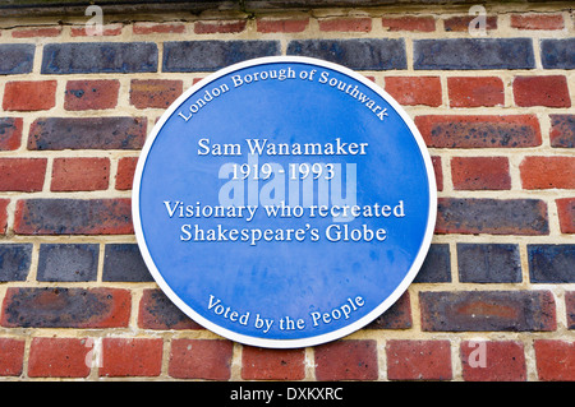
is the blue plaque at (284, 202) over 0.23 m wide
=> yes
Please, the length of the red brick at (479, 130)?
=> I'd say 0.21 m.
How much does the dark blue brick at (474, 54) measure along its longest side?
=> It measures roughly 0.21 m.
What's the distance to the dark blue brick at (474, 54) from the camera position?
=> I'd say 1.40 m.
